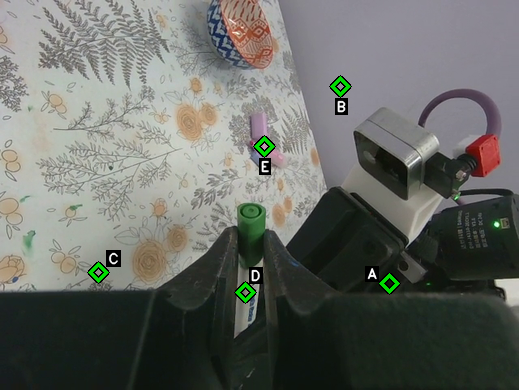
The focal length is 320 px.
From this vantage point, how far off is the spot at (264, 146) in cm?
49.5 cm
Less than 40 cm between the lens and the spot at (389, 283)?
yes
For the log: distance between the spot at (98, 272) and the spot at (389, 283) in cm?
22.8 cm
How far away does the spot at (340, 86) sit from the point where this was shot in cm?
68.1 cm
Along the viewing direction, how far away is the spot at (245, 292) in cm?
16.2 cm
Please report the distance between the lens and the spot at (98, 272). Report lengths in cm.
26.8 cm
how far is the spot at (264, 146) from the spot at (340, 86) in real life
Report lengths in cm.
29.8 cm
